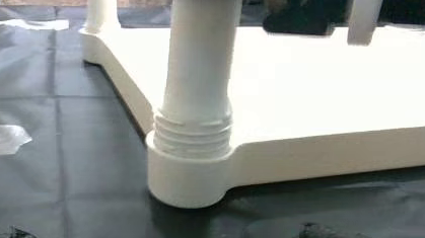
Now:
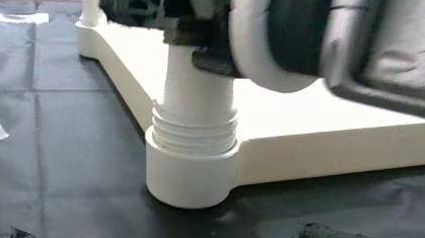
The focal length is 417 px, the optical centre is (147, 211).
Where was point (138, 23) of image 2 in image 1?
moved
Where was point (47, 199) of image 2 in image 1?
[67, 200]
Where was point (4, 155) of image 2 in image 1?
[28, 158]
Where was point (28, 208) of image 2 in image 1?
[50, 208]
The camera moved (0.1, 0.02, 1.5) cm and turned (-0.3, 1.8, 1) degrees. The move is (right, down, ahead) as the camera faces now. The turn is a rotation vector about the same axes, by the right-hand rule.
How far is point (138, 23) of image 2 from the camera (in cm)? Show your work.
Same point in image 1: it moved, so can't triangulate
Depth by eye ≈ 17.7 cm
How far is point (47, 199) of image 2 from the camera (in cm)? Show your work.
Same point in image 1: (67, 200)
Lens distortion: small
Without the rotation = (67, 200) rotated by (0.3, -1.8, -1) degrees = (53, 199)
Parallax in x = 53 - 47 = 6 px, too small to triangulate
Depth by eye ≈ 25.2 cm
